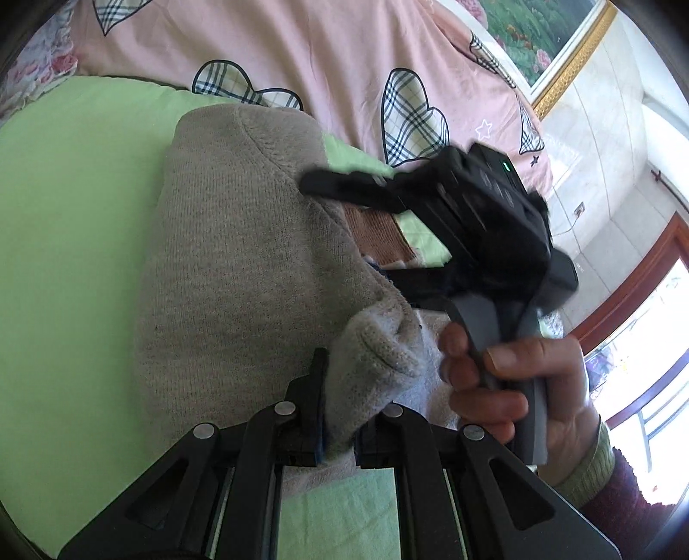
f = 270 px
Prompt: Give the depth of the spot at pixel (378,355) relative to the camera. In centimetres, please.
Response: 8.1 centimeters

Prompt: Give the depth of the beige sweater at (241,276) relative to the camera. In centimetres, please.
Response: 12.3 centimeters

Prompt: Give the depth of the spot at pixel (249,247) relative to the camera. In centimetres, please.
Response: 12.9 centimeters

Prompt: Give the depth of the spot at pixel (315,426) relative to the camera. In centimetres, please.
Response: 7.5 centimeters

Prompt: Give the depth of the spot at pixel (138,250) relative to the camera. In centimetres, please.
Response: 15.0 centimeters

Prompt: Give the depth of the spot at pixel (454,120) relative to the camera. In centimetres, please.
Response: 44.5 centimeters

